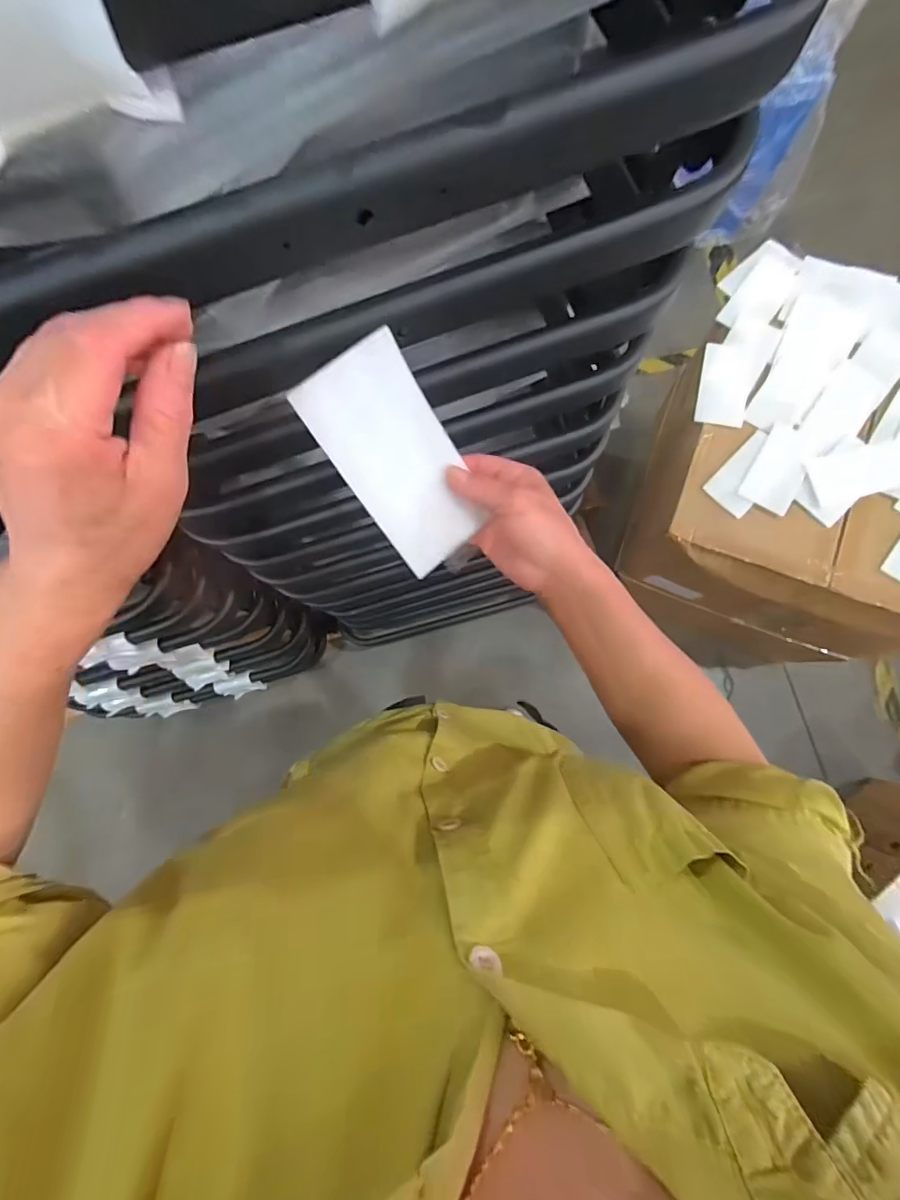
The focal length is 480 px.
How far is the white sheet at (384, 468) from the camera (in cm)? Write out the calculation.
Edge pixels: (332, 360), (464, 546)
Actual span ≈ 15.2 cm
Span in pixels = sqrt((464 - 332)^2 + (546 - 360)^2) = 228 px
Depth = focal length * actual span / span in pixels = 480 * 15.2 / 228 = 32.0 cm
